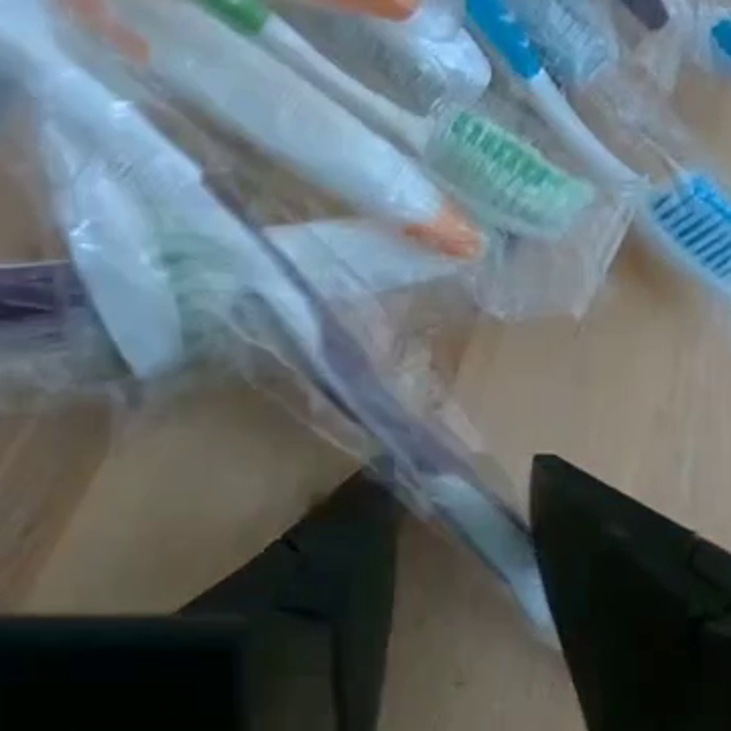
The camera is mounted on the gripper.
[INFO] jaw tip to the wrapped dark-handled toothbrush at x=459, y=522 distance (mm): 8
